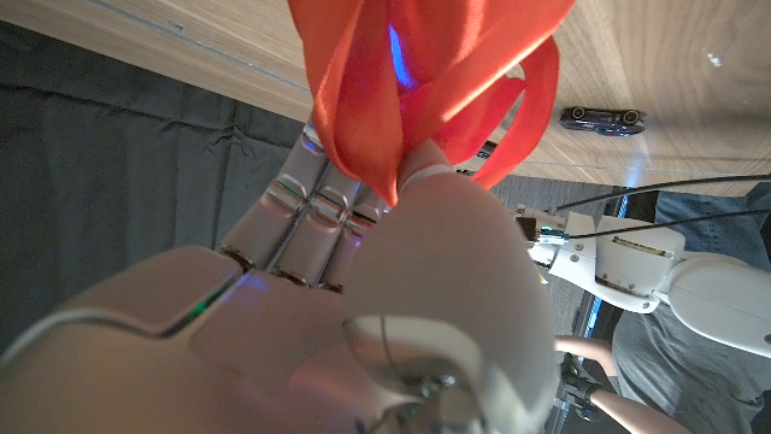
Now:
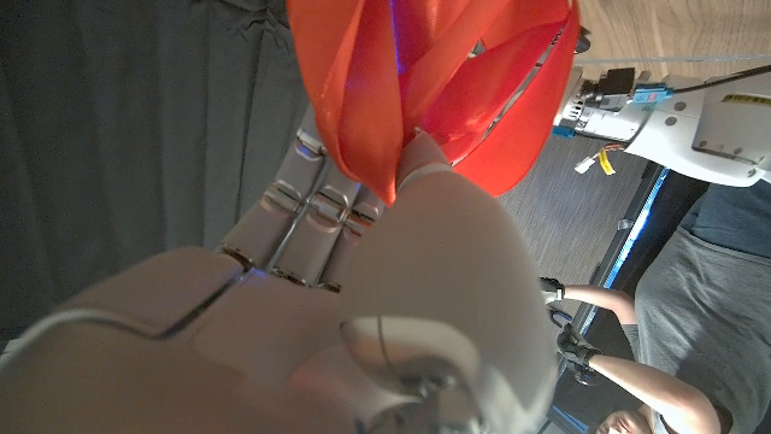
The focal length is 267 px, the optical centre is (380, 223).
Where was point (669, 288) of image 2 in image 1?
[639, 342]
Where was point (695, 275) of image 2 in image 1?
[658, 329]
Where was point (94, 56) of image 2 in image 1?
[62, 188]
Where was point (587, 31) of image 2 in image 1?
hidden
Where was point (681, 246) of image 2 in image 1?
hidden
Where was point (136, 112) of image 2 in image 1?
[102, 231]
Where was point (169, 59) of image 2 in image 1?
[137, 180]
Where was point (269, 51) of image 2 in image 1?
[236, 159]
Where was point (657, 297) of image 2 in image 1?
[630, 351]
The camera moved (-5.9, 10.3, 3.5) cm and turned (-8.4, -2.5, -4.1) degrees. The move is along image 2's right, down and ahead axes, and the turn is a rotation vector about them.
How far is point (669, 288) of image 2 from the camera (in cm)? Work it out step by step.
Match in image 1: (639, 342)
Lens distortion: small, but non-square pixels can throw off triangulation
Depth by eye ≈ 88.6 cm
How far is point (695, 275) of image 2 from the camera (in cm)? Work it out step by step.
Match in image 1: (658, 329)
Lens distortion: small, but non-square pixels can throw off triangulation
Depth by eye ≈ 80.9 cm
